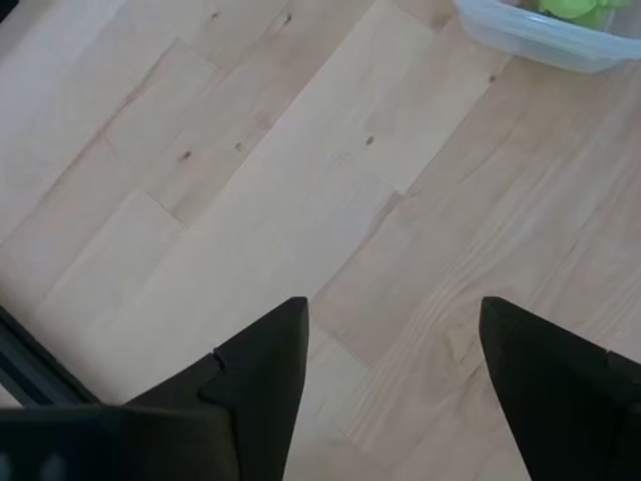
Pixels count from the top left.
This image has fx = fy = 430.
depth reading for the tupperware @ 569,34:
207 millimetres
depth reading for point 365,262:
255 millimetres
depth reading for point 355,429:
242 millimetres
